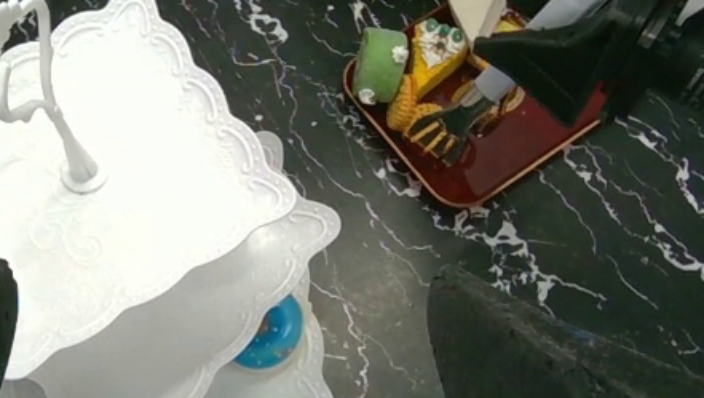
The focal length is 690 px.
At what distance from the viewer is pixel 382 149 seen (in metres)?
0.612

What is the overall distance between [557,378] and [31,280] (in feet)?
0.796

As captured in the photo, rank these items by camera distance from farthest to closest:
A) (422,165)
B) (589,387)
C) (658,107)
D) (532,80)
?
(658,107), (422,165), (532,80), (589,387)

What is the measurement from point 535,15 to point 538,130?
18.9cm

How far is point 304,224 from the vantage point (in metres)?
0.423

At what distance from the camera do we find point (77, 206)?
29.5cm

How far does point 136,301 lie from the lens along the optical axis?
278 millimetres

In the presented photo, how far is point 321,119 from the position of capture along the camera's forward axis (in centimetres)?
61.7

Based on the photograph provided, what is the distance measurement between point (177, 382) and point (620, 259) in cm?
38.1

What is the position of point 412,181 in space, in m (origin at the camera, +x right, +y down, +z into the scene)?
(0.049, -0.015, 0.603)

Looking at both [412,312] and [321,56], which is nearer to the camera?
[412,312]

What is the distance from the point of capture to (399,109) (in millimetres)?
589

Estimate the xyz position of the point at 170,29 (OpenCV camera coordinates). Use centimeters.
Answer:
(-8.8, -8.2, 32.5)

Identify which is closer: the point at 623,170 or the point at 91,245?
the point at 91,245

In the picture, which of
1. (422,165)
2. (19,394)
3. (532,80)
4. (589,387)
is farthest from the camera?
(422,165)

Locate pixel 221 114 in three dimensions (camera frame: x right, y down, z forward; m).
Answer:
(-0.061, -0.040, 0.318)

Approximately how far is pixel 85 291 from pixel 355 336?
0.986ft

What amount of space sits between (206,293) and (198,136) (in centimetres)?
12.7

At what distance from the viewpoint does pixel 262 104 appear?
617mm

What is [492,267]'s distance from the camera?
0.583 metres

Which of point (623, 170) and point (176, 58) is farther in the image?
point (623, 170)

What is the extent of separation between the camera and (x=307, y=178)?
595 millimetres

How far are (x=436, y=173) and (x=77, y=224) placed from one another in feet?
1.206
